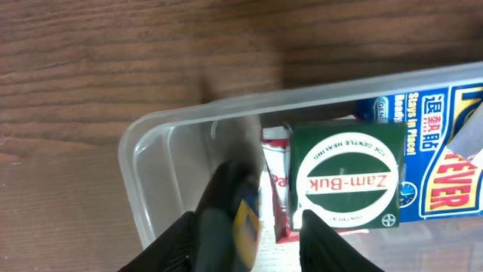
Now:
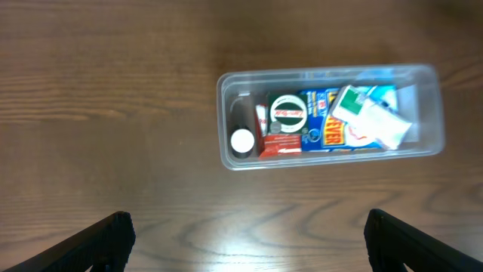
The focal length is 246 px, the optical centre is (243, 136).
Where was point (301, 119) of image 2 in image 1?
[383, 191]
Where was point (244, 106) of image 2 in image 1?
[241, 125]
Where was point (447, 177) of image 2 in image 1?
out of view
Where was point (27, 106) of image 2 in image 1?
out of view
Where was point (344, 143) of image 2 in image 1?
[476, 207]
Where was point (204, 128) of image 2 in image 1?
[166, 173]
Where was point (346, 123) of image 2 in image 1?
out of view
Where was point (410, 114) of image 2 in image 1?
out of view
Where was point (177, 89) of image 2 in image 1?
[96, 99]
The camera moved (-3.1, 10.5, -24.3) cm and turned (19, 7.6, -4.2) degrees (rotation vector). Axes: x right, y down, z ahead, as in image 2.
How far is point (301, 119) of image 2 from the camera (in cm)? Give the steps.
In image 1: (383, 191)
Lens distortion: small
Without the rotation = (383, 191) rotated by (-19, -7.6, 4.2) degrees = (351, 290)
Disparity in y = 290 - 119 = 171 px
Pixels from centre = 290 - 136 = 154 px
Depth = (focal length × move down - pixels from centre × move ahead) / disparity = (246 × 10.5 - 154 × (-24.3)) / 171 = (2583 - (-3742.2)) / 171 = 6325.2 / 171 = 37.0 cm
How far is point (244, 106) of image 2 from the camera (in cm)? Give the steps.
In image 1: (241, 125)
Lens distortion: small
Without the rotation = (241, 125) rotated by (-19, -7.6, 4.2) degrees = (205, 208)
Disparity in y = 208 - 106 = 102 px
Pixels from centre = 208 - 136 = 72 px
Depth = (focal length × move down - pixels from centre × move ahead) / disparity = (246 × 10.5 - 72 × (-24.3)) / 102 = (2583 - (-1749.6)) / 102 = 4332.6 / 102 = 42.5 cm
